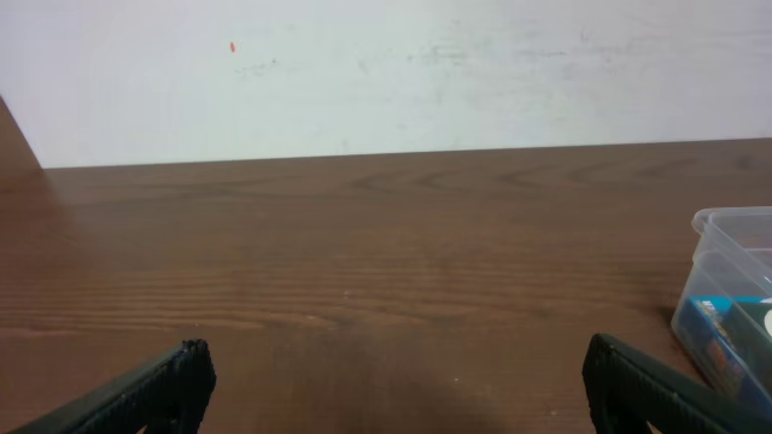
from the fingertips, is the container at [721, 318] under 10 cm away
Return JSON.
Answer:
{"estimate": false}
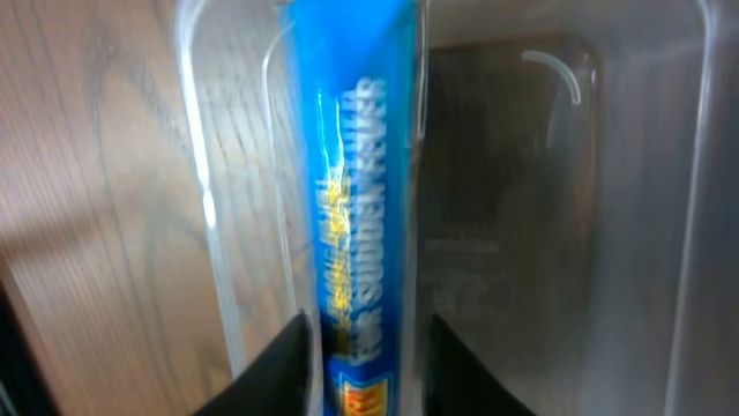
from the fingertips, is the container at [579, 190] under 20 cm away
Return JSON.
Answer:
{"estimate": true}
